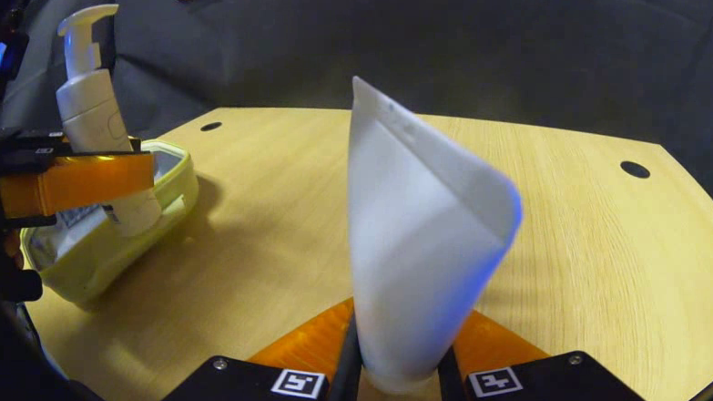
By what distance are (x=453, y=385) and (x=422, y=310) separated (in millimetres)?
32

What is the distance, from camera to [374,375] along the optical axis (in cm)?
10.2

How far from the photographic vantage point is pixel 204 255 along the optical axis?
0.277 metres

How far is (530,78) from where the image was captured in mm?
378

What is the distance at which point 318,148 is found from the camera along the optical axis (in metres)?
0.453

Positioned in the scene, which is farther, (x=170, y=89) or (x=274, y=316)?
(x=170, y=89)

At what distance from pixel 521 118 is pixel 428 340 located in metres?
0.498

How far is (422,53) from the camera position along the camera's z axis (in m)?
0.419

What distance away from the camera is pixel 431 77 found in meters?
0.452

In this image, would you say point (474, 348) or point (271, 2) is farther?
point (271, 2)

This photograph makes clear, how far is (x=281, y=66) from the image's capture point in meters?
0.534

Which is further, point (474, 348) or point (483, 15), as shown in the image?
point (483, 15)

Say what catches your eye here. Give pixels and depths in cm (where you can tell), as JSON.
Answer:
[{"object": "bench", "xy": [608, 263], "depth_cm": 19.7}, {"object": "white tube", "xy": [419, 245]}, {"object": "suitcase", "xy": [112, 236]}]

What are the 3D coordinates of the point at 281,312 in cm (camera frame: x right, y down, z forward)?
(-6.2, 10.3, 22.0)

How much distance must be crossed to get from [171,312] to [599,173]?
546 millimetres

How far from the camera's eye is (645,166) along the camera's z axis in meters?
0.300

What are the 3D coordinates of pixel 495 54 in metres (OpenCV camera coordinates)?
(0.215, -0.258, 0.369)

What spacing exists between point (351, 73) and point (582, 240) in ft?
1.572
